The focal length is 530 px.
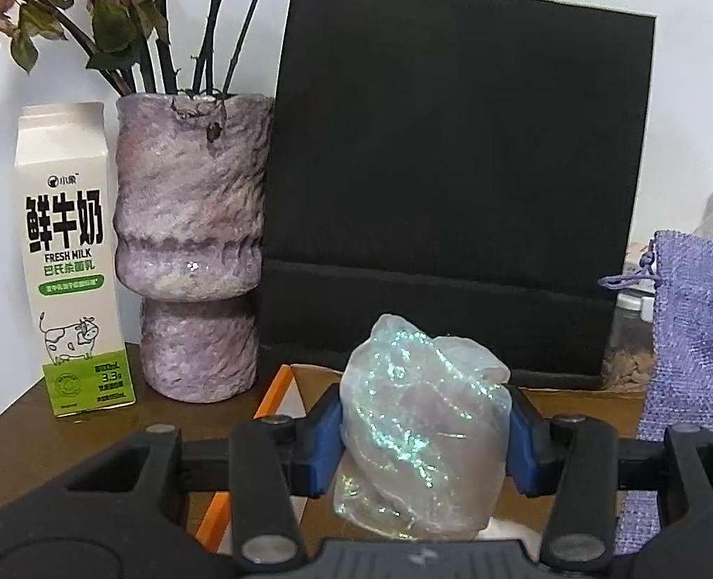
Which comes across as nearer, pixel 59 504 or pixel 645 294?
pixel 59 504

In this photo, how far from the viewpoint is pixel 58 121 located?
330mm

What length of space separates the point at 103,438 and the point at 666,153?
53.8 cm

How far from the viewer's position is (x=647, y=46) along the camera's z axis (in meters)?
0.278

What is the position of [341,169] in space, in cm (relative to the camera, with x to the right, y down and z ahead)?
(-1.1, -8.0, 34.6)

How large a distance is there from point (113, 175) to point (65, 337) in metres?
0.126

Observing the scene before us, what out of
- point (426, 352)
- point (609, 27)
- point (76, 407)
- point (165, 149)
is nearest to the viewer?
point (426, 352)

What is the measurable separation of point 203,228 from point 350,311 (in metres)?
0.119

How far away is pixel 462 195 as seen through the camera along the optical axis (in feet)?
1.114

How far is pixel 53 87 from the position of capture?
0.459 metres

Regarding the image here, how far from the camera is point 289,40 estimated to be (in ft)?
1.068

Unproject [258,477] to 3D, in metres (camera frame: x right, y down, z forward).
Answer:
(-0.017, 0.031, 0.082)

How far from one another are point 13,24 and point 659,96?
1.728 ft

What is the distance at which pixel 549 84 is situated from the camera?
0.306 meters

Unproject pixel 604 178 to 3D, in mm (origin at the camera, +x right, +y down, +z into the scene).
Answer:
(163, -74, 315)

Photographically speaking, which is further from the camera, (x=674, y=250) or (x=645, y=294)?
(x=645, y=294)

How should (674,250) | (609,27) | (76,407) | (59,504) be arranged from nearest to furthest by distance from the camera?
(59,504) < (674,250) < (609,27) < (76,407)

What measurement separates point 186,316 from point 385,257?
0.161m

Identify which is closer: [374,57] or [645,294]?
[374,57]

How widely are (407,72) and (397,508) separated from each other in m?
0.281

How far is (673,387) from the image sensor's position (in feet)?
0.519

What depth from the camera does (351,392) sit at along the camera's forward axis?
12.8cm

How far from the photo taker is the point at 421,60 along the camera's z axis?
0.319m
